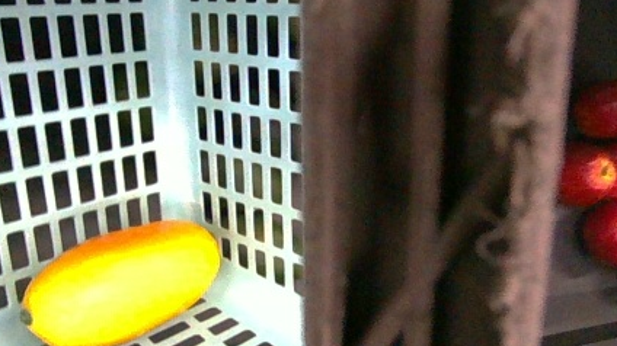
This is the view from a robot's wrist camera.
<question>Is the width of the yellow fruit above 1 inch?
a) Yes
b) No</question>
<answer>a</answer>
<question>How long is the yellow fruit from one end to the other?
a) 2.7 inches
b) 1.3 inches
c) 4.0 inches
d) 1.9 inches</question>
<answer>c</answer>
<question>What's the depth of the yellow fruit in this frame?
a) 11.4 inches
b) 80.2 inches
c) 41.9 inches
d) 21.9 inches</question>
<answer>a</answer>
